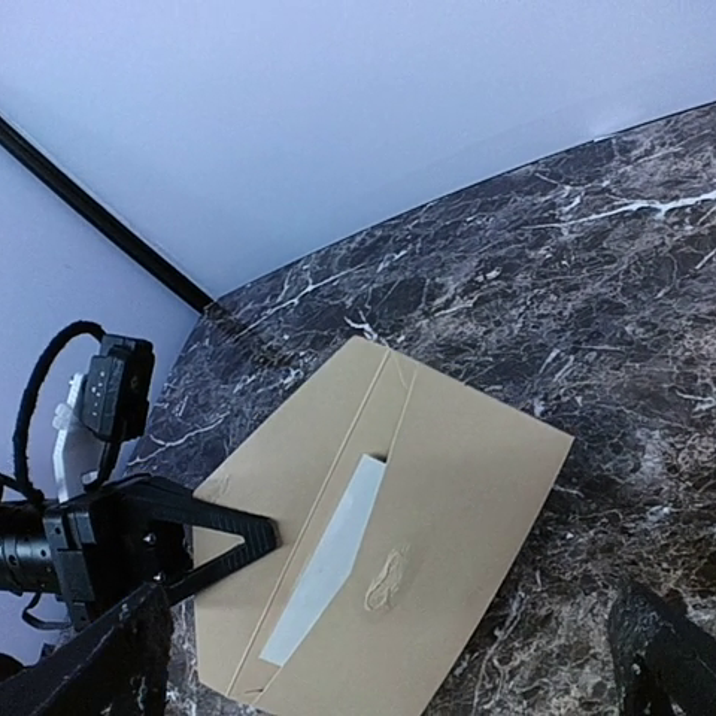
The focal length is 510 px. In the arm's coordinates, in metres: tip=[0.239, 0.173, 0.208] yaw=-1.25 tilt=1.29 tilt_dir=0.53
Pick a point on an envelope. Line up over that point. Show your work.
Envelope: at (404, 484)
Spot straight below the gripper: (615, 683)
Error right in the image ~ -0.060 m
Error up in the image ~ 0.100 m
Image right, in the arm's axes = (cos(yaw), sin(yaw)) = (cos(-1.25), sin(-1.25)) = (0.315, -0.949)
Image up, in the arm's axes = (-sin(yaw), cos(yaw)) = (0.949, 0.315)
Move = error right * image right + error up * image up = -0.060 * (0.315, -0.949) + 0.100 * (0.949, 0.315) = (0.076, 0.088) m
Target = tip + move = (0.239, 0.173) + (0.076, 0.088) = (0.315, 0.261) m
Distance to move = sqrt(0.076**2 + 0.088**2) = 0.116 m
Lined up already (within 0.02 m)? 0.116 >= 0.02, so no
